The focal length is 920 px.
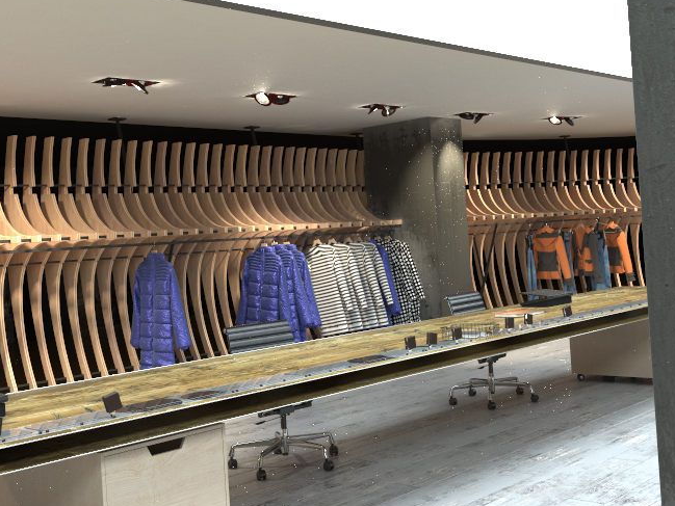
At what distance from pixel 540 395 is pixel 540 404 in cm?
40

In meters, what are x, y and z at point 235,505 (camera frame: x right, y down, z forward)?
(-0.53, 1.32, 4.91)

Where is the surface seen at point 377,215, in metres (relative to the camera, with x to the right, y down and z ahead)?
(0.51, -0.48, 11.78)

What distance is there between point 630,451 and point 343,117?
6.30m

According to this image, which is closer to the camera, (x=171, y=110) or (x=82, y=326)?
(x=171, y=110)

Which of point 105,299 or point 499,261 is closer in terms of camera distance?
point 105,299

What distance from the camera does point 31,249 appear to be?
8179 millimetres

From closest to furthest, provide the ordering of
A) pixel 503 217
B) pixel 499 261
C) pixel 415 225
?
pixel 415 225 → pixel 503 217 → pixel 499 261

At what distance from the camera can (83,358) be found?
9095mm

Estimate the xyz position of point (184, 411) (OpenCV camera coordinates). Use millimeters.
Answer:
(-642, 670, 3971)

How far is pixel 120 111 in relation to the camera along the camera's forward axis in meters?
9.37

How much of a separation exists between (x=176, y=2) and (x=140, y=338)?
4.53 m

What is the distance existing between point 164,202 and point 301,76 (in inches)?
106

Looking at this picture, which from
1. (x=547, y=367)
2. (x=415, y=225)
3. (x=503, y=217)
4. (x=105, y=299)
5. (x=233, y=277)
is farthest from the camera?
(x=503, y=217)

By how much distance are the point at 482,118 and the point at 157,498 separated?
8797mm

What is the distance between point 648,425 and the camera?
6000 mm

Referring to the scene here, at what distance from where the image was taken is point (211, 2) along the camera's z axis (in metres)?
4.46

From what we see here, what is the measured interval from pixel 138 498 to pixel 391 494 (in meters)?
1.71

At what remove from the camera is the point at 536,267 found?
13518 mm

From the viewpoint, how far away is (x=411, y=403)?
24.4 ft

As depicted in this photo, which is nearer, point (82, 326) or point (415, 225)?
point (415, 225)

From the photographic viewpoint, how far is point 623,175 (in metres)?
23.1

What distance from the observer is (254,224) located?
10.3m
